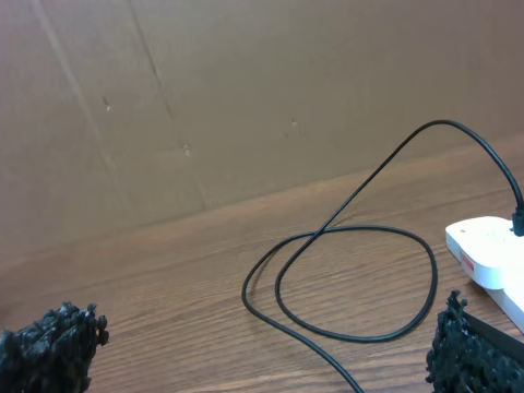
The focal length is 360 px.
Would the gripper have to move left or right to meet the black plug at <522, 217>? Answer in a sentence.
With respect to the fingers, the black plug at <522, 217> is located on the right.
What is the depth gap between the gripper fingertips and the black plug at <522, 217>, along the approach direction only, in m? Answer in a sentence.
The axial distance from the jaws to the black plug at <522, 217> is 0.208 m.
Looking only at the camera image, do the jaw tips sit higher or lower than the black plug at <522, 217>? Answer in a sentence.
In the camera image, the jaw tips appear lower than the black plug at <522, 217>.
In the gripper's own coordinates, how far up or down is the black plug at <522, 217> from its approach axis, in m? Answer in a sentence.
The up/down move of the end effector in its own frame that lines it up with the black plug at <522, 217> is 0.078 m down.
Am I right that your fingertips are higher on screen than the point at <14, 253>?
No.
